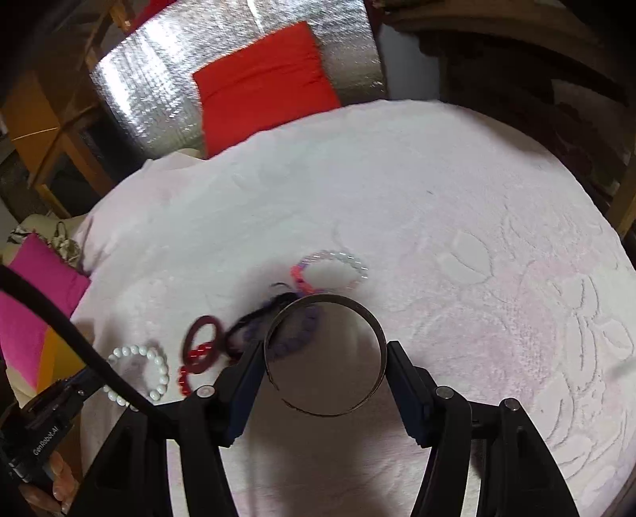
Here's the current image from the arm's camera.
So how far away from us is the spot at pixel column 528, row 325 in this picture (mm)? 130 millimetres
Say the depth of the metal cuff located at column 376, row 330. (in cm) 11.5 centimetres
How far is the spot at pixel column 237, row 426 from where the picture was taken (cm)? 7.2 centimetres
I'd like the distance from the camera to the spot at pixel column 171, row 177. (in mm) 453 millimetres
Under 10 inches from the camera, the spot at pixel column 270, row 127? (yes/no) No
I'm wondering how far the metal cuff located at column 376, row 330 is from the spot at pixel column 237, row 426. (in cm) 7.6 centimetres
